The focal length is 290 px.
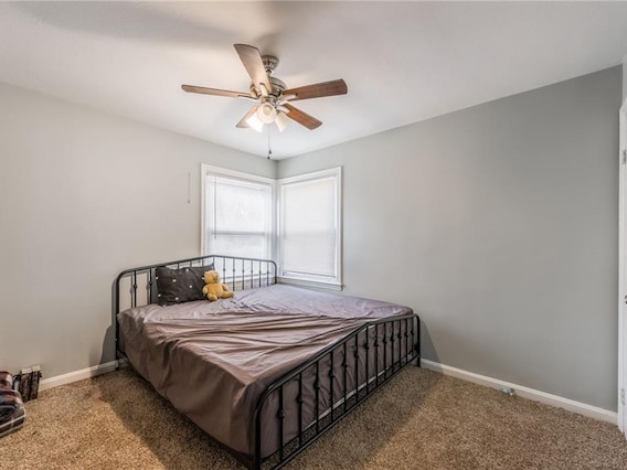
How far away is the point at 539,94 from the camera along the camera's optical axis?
2.35m

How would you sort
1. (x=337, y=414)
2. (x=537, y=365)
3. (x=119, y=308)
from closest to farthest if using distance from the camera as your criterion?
(x=337, y=414), (x=537, y=365), (x=119, y=308)

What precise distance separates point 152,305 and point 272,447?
6.60 feet

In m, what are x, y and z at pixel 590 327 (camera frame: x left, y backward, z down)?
(-2.01, -2.14, 0.67)

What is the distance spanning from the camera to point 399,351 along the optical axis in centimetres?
259

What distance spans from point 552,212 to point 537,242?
25cm

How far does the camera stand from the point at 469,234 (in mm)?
2689

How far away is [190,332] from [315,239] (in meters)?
2.16

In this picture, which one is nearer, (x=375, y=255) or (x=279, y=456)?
(x=279, y=456)

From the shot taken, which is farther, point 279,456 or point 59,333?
point 59,333

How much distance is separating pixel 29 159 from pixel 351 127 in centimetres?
293

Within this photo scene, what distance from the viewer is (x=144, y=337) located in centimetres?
219

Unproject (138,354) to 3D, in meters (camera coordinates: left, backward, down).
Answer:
(1.38, -2.26, 0.94)

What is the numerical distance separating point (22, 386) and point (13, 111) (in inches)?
85.2

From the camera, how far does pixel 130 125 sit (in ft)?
9.52

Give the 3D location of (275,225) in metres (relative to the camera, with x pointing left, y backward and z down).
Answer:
(0.58, -4.37, -0.14)

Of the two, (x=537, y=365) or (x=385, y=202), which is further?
(x=385, y=202)

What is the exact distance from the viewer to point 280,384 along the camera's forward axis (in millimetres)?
1391

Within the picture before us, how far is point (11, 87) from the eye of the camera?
2262 mm

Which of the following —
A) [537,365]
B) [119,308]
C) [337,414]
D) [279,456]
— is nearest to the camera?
[279,456]

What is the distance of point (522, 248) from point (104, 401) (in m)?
3.57

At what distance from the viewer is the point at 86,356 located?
2619 mm

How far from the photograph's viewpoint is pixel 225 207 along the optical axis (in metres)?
3.76
